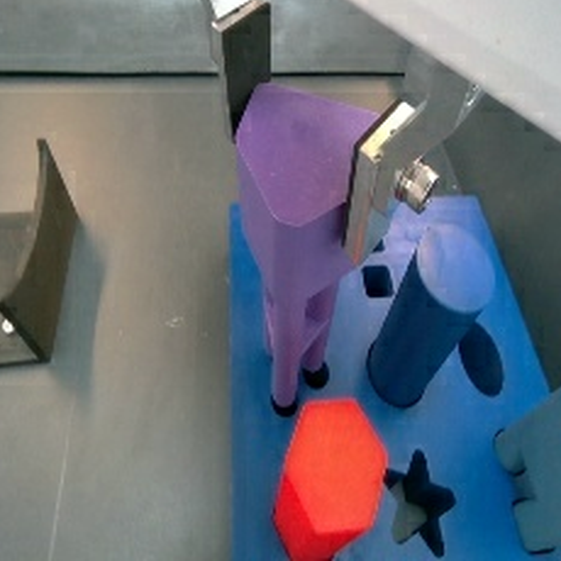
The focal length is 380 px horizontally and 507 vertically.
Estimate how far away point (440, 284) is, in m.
0.19
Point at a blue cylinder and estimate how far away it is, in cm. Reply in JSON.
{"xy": [447, 281], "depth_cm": 18.7}
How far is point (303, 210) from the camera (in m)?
0.12
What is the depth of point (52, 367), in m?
0.31
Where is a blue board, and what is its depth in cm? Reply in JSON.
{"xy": [457, 425], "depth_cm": 25.7}
